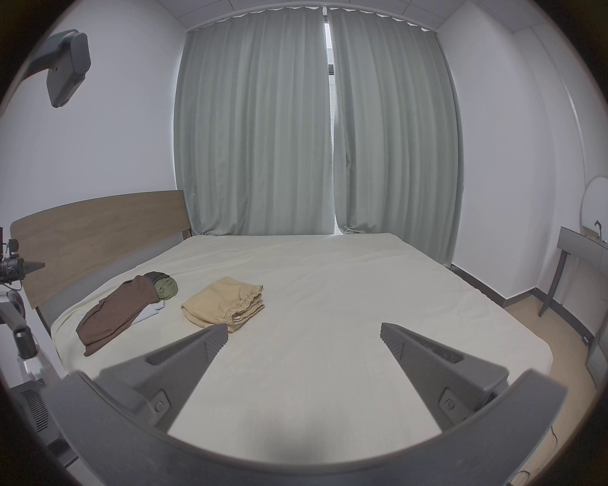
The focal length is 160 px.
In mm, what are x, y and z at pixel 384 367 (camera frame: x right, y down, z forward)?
(189, 287, 300)

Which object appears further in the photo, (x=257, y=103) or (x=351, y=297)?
(x=257, y=103)

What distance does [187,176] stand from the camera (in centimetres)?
131.2

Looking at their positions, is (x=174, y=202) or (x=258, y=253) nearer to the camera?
(x=258, y=253)

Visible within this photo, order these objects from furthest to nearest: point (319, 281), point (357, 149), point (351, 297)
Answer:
point (357, 149), point (319, 281), point (351, 297)

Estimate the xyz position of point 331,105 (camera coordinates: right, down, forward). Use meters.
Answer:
(0.238, -1.173, 1.134)

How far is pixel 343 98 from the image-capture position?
1079 millimetres

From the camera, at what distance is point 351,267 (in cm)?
81.0

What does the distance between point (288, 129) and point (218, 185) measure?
30.91 inches

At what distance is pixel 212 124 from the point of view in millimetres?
1178

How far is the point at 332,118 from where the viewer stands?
1176 millimetres

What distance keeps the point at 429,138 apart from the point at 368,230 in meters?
1.061

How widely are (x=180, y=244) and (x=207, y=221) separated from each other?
350 mm

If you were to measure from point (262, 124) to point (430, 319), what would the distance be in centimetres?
165.7

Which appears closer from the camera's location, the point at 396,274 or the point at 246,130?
the point at 396,274

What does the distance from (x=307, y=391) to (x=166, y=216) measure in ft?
5.167

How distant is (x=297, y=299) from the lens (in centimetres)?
58.0

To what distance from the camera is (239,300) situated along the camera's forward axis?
20.97 inches

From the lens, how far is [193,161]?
1278mm

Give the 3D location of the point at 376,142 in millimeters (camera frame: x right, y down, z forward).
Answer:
(608, -845, 1176)

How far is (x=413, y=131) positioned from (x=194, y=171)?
2038mm

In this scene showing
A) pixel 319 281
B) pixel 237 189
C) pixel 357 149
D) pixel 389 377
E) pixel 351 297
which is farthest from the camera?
pixel 237 189

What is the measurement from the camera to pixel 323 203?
139.2cm
